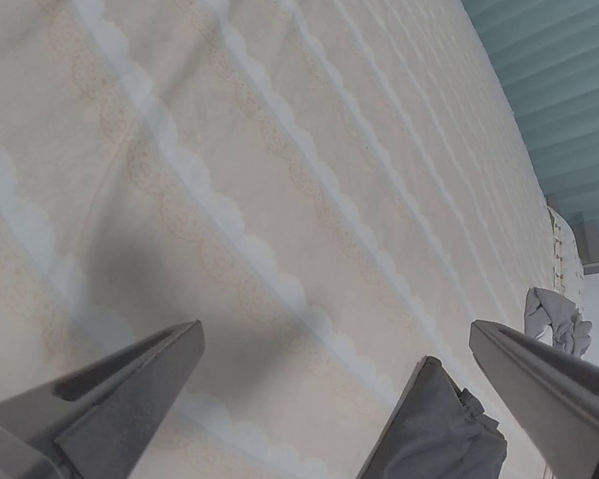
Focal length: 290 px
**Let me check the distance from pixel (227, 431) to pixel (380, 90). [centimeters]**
The real-world distance between pixel (227, 431) and pixel (380, 90) is approximately 29.4 centimeters.

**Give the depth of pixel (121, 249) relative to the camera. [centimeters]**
From the lens, pixel (121, 249) is about 11.7 centimeters away.

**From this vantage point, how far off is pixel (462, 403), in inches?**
The estimated depth of pixel (462, 403) from the camera is 10.3 inches.

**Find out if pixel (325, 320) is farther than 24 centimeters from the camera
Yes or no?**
no

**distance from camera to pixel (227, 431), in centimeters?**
From the lens, pixel (227, 431) is about 13.5 centimeters away.

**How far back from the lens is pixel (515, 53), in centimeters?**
From the viewpoint of this photo, pixel (515, 53) is 97.5 centimeters away.

